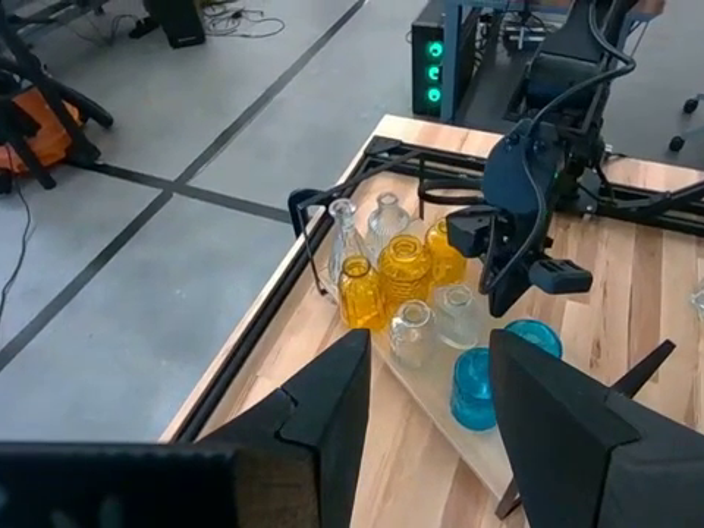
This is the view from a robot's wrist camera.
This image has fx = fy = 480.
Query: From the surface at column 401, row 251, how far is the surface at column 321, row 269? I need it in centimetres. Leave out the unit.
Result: 21.8
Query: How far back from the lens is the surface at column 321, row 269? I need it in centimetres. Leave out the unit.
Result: 78.8
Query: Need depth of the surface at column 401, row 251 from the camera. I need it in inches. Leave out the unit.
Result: 23.7
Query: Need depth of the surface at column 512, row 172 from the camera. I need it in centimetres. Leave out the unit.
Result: 38.6
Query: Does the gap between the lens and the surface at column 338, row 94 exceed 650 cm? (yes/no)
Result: No.
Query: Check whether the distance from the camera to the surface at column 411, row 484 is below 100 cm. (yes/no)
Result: Yes.
